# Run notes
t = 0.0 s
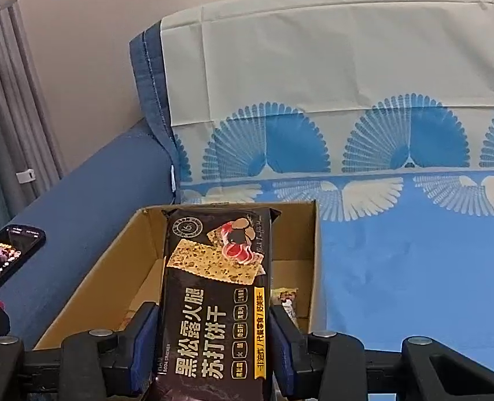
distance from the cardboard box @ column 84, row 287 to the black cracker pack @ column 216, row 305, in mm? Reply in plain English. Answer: The Euclidean distance from the cardboard box @ column 84, row 287 to the black cracker pack @ column 216, row 305 measures 422 millimeters.
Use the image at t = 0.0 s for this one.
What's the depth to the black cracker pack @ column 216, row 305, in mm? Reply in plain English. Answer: The distance from the camera to the black cracker pack @ column 216, row 305 is 130 millimeters.
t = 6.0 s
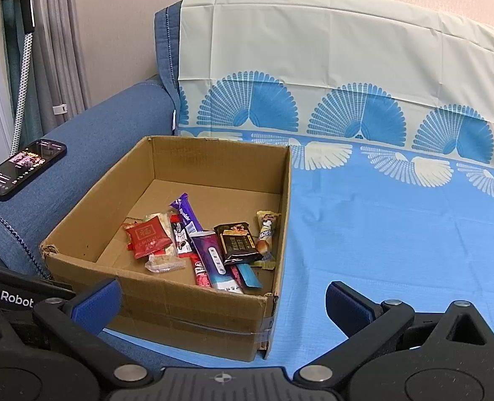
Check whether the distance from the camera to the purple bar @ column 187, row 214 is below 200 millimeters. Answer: No.
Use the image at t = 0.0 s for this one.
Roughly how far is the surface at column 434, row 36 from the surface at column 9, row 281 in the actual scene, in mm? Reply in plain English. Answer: A straight line from the surface at column 434, row 36 to the surface at column 9, row 281 would be 846 millimeters long.
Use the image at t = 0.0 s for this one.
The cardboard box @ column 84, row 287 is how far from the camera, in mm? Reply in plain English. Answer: The depth of the cardboard box @ column 84, row 287 is 499 millimeters.
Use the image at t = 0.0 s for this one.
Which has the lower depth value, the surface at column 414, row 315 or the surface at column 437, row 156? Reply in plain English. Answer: Of the surface at column 414, row 315 and the surface at column 437, row 156, the camera is closer to the surface at column 414, row 315.
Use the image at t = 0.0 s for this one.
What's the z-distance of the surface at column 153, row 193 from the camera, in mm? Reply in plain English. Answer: The surface at column 153, row 193 has a depth from the camera of 825 millimeters.
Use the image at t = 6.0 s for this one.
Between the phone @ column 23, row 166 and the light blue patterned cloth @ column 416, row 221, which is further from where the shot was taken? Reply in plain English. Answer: From the camera's viewpoint, the farther of the light blue patterned cloth @ column 416, row 221 and the phone @ column 23, row 166 is the light blue patterned cloth.
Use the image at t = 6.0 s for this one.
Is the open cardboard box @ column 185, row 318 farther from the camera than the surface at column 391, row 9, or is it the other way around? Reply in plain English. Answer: Looking at the open cardboard box @ column 185, row 318 and the surface at column 391, row 9, the one further back is the surface at column 391, row 9.
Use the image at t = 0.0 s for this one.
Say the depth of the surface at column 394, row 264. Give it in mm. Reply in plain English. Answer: The distance between the lens and the surface at column 394, row 264 is 652 millimeters.
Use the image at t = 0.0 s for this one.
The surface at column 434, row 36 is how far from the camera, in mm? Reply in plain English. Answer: Seen from the camera, the surface at column 434, row 36 lies at a depth of 764 millimeters.
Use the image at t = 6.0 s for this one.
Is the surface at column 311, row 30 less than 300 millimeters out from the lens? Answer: No.
